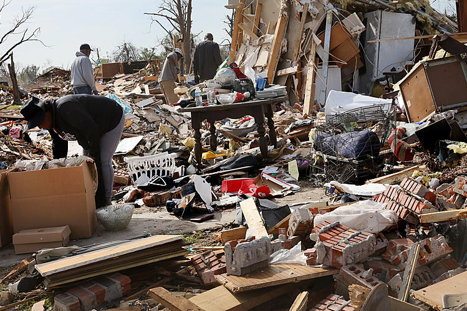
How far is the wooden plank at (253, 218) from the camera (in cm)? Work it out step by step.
Edge pixels: (244, 199), (258, 239)
Real span: about 38.0 cm
Apparent span = sqrt((258 - 244)^2 + (239 - 199)^2) = 42 px
Focal length: about 460 px
Distance from the camera = focal length * real span / apparent span = 460 * 38.0 / 42 = 416.2 cm
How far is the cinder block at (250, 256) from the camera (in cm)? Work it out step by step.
Edge pixels: (224, 254), (270, 254)
Real span: about 30.6 cm
Apparent span = 270 - 224 = 46 px
Distance from the camera = focal length * real span / apparent span = 460 * 30.6 / 46 = 306.0 cm
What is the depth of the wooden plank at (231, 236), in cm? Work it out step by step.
Edge pixels: (219, 238), (246, 231)
Real span: about 24.2 cm
Apparent span = sqrt((246 - 219)^2 + (238 - 231)^2) = 28 px
Distance from the camera = focal length * real span / apparent span = 460 * 24.2 / 28 = 397.6 cm
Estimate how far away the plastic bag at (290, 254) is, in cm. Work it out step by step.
Edge pixels: (270, 256), (307, 257)
Real span: about 26.7 cm
Apparent span = sqrt((307 - 270)^2 + (257 - 256)^2) = 37 px
Distance from the camera = focal length * real span / apparent span = 460 * 26.7 / 37 = 331.9 cm
